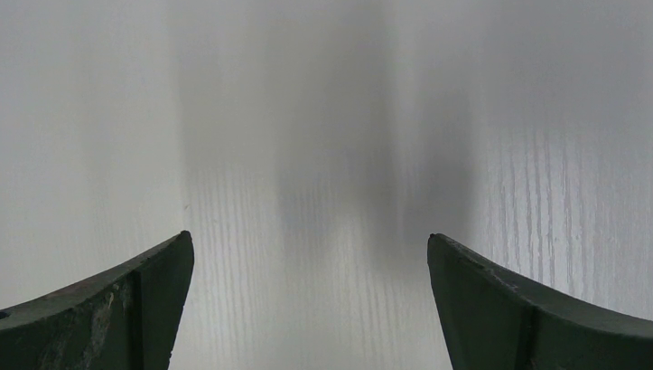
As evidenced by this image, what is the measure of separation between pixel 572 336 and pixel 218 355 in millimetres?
210

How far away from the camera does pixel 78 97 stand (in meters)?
0.24

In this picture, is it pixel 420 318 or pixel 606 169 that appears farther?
pixel 420 318

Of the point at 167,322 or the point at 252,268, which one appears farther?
the point at 252,268

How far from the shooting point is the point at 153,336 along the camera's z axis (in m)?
0.11

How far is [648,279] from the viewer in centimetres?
16.9

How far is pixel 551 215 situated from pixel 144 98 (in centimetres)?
22.6

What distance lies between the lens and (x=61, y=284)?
259mm

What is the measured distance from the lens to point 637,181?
6.61 inches

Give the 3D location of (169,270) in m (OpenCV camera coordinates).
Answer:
(-0.050, 0.027, 0.122)

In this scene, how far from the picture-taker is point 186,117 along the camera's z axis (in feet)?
0.73

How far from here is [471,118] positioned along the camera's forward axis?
0.18 meters

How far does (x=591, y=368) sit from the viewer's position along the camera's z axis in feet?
0.20

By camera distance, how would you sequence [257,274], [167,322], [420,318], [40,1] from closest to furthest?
[167,322], [420,318], [257,274], [40,1]

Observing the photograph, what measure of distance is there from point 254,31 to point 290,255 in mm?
122

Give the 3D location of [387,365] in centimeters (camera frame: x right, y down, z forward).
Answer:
(3.2, 9.5, 20.3)

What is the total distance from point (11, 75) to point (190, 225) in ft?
0.55

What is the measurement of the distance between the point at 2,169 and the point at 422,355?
29.9 centimetres

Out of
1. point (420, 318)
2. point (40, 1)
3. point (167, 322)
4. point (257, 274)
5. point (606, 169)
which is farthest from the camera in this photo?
point (40, 1)

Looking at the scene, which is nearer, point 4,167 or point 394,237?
point 394,237

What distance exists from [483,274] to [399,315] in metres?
0.11

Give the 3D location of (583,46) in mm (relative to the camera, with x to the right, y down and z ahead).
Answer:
(111, -60, 169)

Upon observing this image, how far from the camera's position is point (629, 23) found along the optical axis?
16.4 centimetres
